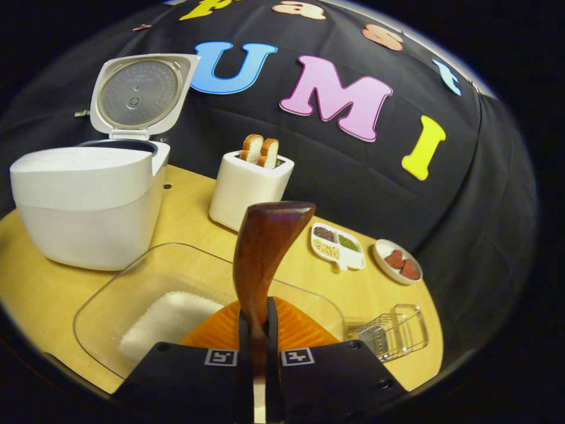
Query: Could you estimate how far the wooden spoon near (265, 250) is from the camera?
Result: 3.2 in
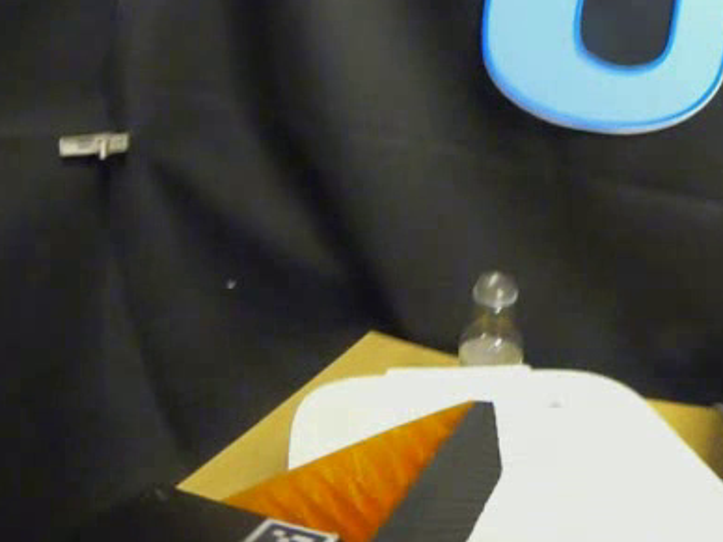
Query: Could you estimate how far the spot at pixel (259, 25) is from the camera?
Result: 28.3 in
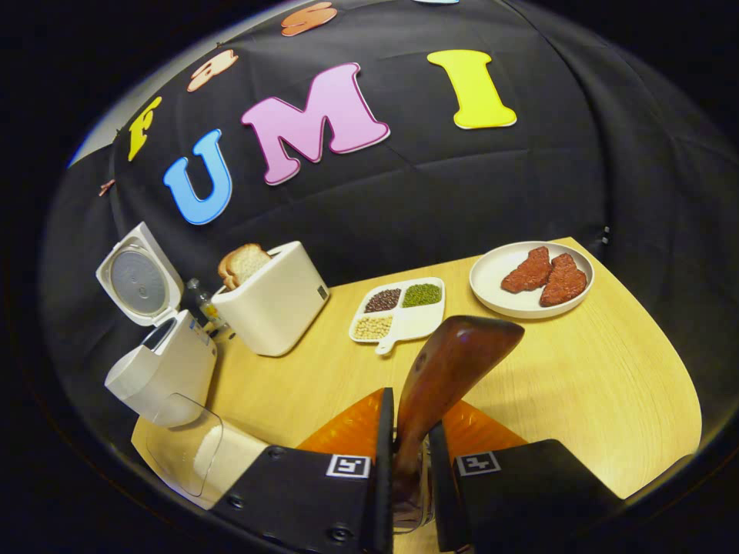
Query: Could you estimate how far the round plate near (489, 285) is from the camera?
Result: 14.0 in
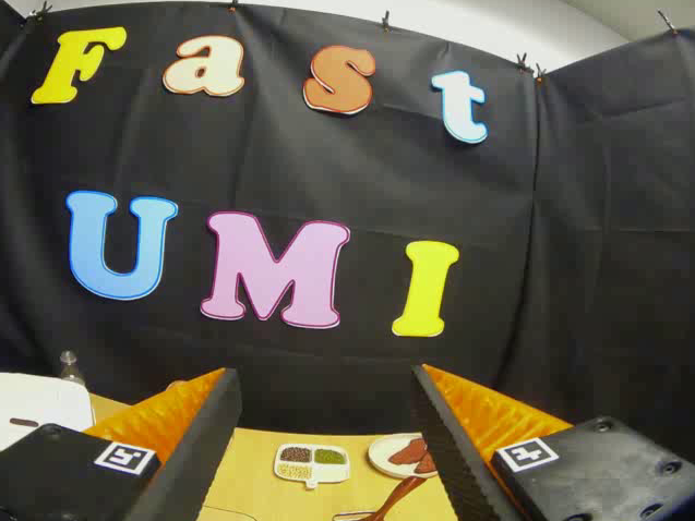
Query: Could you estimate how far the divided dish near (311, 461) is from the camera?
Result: 26.1 in
